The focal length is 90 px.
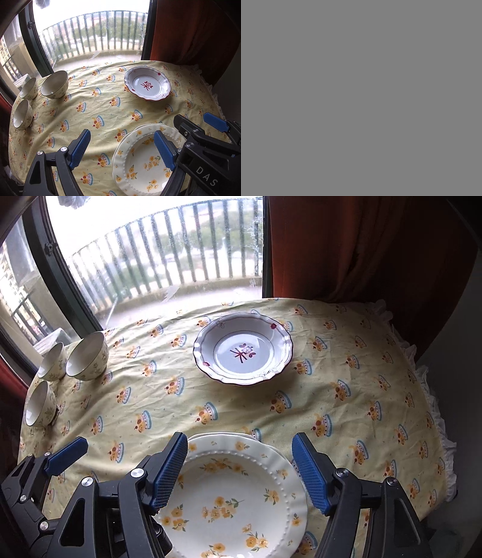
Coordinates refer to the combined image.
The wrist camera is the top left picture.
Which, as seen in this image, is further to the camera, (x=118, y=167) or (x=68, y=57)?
(x=68, y=57)

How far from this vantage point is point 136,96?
12.83 inches

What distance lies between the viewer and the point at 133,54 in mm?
599

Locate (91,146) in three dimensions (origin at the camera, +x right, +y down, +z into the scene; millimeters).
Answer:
(-86, 115, 234)

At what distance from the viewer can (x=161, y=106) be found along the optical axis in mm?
303

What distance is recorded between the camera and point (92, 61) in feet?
1.953

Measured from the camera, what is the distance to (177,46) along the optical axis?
0.354m

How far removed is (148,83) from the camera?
35.4 cm

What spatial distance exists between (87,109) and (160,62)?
44.2cm

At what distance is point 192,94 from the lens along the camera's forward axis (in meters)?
0.345

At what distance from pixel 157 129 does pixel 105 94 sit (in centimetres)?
21.0

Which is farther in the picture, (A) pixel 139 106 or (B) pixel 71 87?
(B) pixel 71 87

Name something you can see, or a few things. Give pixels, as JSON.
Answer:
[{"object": "window", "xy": [90, 33]}]

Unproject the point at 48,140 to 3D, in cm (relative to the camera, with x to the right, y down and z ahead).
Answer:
(-24.6, 11.9, 22.4)

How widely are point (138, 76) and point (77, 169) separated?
0.395 m

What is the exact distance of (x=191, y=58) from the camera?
0.377 metres

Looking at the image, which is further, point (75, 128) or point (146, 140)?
point (75, 128)

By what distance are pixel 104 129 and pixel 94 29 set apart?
21.90 inches
